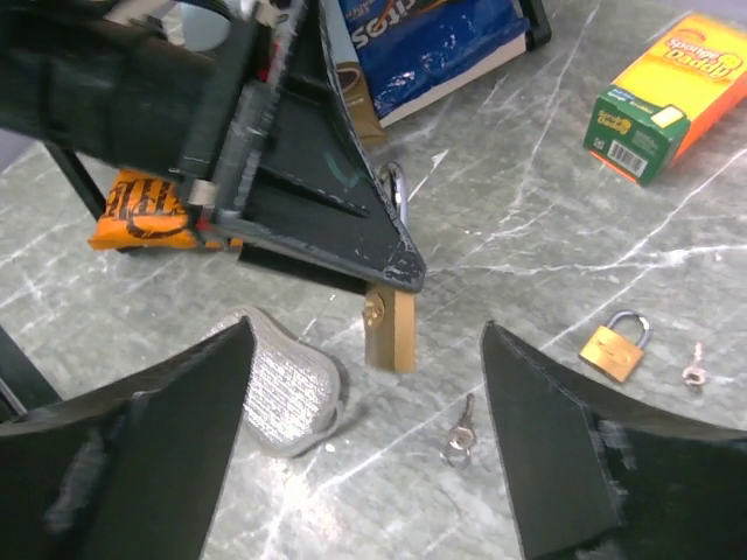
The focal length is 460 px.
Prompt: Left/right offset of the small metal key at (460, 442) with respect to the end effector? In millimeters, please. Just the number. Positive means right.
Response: 67

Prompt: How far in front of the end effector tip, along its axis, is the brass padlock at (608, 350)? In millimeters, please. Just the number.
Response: 103

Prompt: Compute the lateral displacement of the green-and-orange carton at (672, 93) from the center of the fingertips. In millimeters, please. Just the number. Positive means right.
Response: 239

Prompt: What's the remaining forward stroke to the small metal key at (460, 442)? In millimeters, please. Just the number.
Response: 50

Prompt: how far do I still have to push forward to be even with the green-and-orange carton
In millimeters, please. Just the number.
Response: 270

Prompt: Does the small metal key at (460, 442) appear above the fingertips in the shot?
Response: no

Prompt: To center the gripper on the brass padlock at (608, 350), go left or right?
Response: right

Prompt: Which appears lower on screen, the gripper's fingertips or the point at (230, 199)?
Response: the gripper's fingertips

